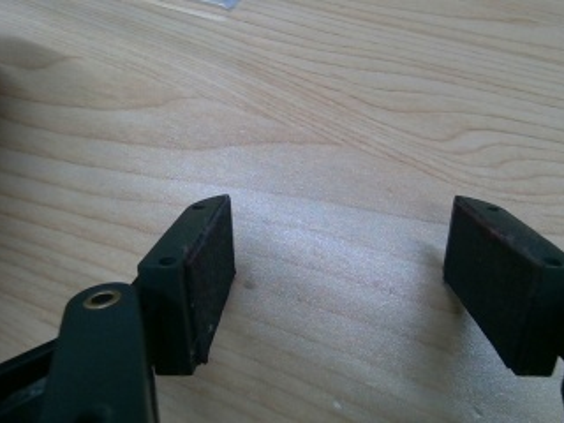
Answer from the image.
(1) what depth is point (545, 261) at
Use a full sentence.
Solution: In camera coordinates, point (545, 261) has a depth of 2.4 inches.
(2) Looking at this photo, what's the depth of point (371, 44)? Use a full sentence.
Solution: The scene depth at point (371, 44) is 5.9 inches.
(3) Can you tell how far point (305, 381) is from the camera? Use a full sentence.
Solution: In this image, the depth of point (305, 381) is roughly 3.6 inches.
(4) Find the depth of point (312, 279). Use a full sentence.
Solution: The photo places point (312, 279) at a depth of 4.1 inches.
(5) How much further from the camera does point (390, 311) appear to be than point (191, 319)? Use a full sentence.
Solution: With point (191, 319) set to zero depth, point (390, 311) sits at 1.2 inches.
